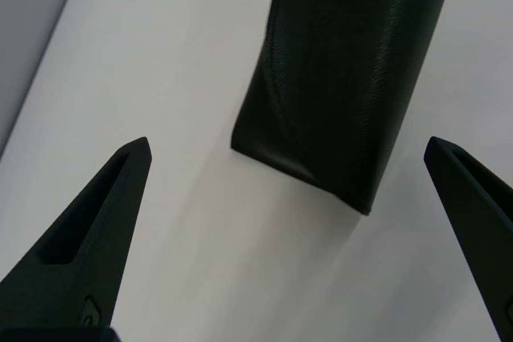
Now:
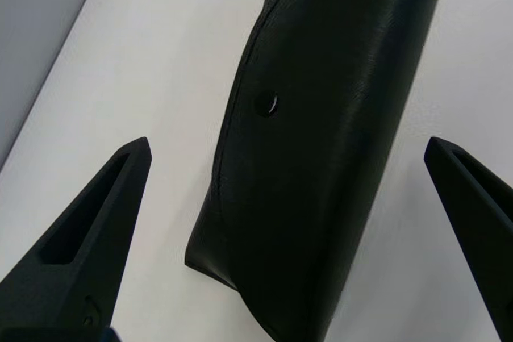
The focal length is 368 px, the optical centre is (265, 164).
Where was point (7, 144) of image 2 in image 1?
[38, 50]
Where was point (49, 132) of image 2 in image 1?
[80, 36]
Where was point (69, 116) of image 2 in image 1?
[99, 18]
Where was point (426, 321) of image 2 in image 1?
hidden
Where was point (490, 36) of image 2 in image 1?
out of view
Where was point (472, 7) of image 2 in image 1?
out of view
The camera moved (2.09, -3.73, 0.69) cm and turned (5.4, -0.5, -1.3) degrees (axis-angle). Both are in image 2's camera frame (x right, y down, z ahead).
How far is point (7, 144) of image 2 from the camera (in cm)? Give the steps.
Same point in image 1: (38, 50)
Lens distortion: small
Corrected for the turn = (38, 50) rotated by (-5.4, 0.5, 1.3) degrees = (50, 83)
Parallax in y = 83 - 144 = -61 px
Pixels from centre = 83 - 164 = -81 px
Depth = (focal length * move down - pixels from centre * move ahead) / parallax = (368 * (-3.73) - (-81) * 0.69) / (-61) = (-1372.64 - (-55.89)) / (-61) = -1316.75 / (-61) = 21.6 cm
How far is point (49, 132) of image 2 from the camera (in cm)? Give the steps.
Same point in image 1: (80, 36)
Lens distortion: small
Corrected for the turn = (80, 36) rotated by (-5.4, 0.5, 1.3) degrees = (92, 70)
Parallax in y = 70 - 132 = -62 px
Pixels from centre = 70 - 164 = -94 px
Depth = (focal length * move down - pixels from centre * move ahead) / parallax = (368 * (-3.73) - (-94) * 0.69) / (-62) = (-1372.64 - (-64.86)) / (-62) = -1307.78 / (-62) = 21.1 cm
